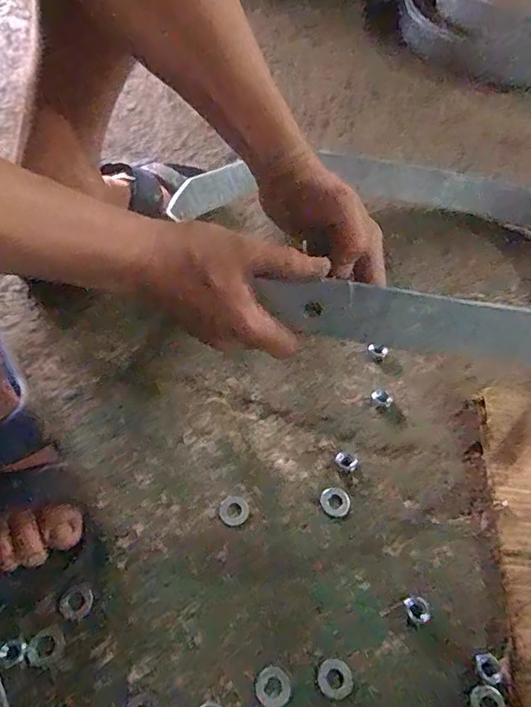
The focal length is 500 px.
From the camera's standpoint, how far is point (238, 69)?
35.0 cm

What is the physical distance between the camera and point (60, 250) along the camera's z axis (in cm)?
28.3

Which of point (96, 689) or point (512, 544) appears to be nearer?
point (96, 689)

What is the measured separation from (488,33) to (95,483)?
3.477ft

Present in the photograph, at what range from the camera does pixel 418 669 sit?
37.5 cm

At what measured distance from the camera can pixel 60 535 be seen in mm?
400

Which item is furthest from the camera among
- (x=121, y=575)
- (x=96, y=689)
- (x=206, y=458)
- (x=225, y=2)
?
(x=206, y=458)

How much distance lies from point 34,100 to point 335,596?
50.0 cm

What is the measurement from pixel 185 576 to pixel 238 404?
16.6 cm

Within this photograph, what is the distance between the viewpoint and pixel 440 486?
0.459 meters

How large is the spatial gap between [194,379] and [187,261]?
205mm

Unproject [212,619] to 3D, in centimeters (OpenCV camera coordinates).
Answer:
(-4.1, 20.7, 39.0)

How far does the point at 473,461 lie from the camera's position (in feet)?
1.539

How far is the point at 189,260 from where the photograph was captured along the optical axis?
332 mm

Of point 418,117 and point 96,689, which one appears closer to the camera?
point 96,689

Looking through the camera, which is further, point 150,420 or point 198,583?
point 150,420

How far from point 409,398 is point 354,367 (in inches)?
2.53

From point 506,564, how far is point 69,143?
0.537 m

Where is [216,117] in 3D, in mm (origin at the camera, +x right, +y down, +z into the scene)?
(-36, -176, 372)

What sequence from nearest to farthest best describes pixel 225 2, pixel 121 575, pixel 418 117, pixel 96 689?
pixel 225 2 → pixel 96 689 → pixel 121 575 → pixel 418 117

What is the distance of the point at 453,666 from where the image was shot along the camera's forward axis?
0.376 m

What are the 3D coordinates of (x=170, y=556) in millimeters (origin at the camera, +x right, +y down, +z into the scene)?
(-79, 168, 416)

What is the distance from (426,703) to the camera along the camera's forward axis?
365 millimetres
